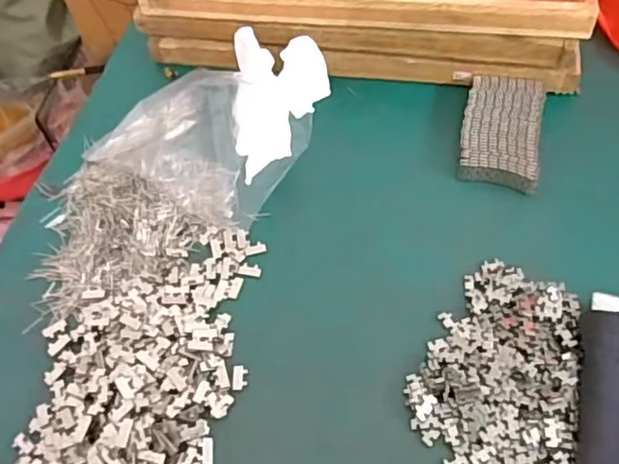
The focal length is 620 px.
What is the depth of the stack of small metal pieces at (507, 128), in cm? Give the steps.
Endpoints: (502, 75), (502, 186)
True size ≈ 9.7 cm
Size in the image = 186 − 75 = 111 px
Distance from the camera = focal length × true size / size in the image = 620 × 9.7 / 111 = 54.2 cm
